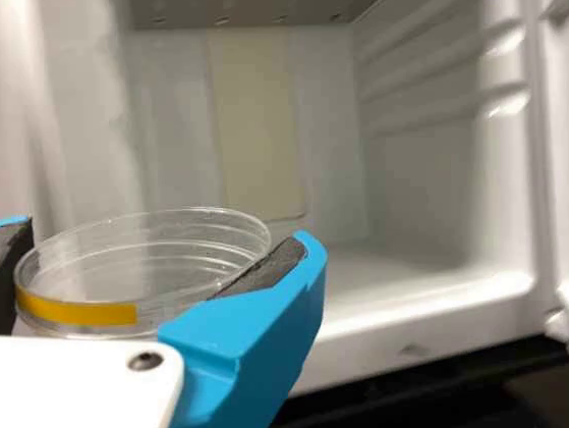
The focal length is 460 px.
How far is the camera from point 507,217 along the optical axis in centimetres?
33.6

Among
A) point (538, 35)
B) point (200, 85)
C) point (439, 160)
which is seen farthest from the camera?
point (200, 85)

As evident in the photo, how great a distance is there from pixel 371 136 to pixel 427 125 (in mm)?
122

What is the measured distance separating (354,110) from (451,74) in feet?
0.579

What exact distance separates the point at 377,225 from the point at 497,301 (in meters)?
0.254

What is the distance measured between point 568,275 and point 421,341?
0.340 ft

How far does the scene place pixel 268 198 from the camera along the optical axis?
0.539m

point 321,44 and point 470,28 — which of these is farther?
point 321,44

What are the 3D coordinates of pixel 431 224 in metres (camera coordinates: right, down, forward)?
(0.142, 0.010, 0.444)

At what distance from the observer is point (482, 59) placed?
33.8 centimetres

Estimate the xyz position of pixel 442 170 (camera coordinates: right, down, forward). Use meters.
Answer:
(0.142, -0.039, 0.413)

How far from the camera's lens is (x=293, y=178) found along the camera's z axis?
54.2cm

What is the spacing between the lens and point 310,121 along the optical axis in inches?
21.28

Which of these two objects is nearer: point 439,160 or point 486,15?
point 486,15

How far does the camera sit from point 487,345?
314 mm

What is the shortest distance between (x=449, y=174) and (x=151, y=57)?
1.115 ft

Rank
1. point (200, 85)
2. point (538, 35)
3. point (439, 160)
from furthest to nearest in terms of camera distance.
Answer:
point (200, 85), point (439, 160), point (538, 35)

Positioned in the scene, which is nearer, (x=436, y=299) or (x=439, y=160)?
(x=436, y=299)

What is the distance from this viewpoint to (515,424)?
0.963ft

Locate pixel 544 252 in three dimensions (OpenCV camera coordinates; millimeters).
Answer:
(178, 26, 316)

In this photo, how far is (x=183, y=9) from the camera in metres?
0.466

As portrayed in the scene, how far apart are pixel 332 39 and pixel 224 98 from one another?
14.5 centimetres

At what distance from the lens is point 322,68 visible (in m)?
0.537
